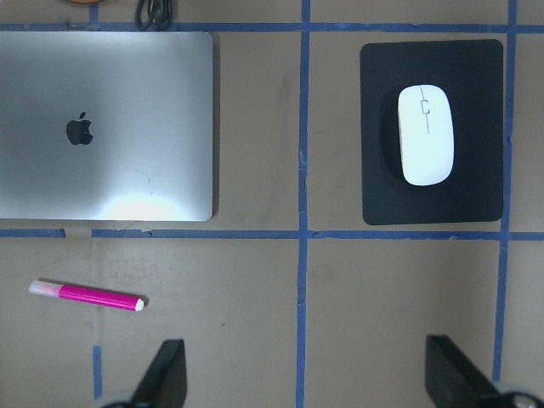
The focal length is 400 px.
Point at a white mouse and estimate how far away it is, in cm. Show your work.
Pixel: (426, 127)
Opposite edges: (423, 85), (429, 184)
Span in pixels = sqrt((429 - 423)**2 + (184 - 85)**2) = 99 px
Real span ~ 11.2 cm
Distance = focal length * real span / span in pixels = 400 * 11.2 / 99 = 45.3 cm
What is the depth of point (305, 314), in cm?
47.6
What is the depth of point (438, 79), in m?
0.456
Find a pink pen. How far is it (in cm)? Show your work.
Pixel: (78, 293)
Opposite edges: (30, 285), (144, 305)
Span in pixels = sqrt((144 - 30)**2 + (305 - 285)**2) = 116 px
Real span ~ 13.8 cm
Distance = focal length * real span / span in pixels = 400 * 13.8 / 116 = 47.6 cm
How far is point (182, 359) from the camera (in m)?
0.142
